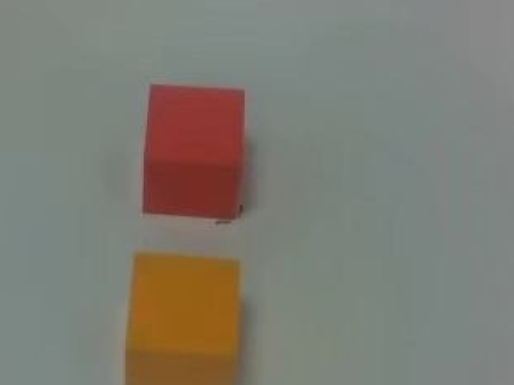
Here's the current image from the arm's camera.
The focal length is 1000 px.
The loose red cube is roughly 4.0 cm across.
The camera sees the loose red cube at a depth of 41.1 cm.
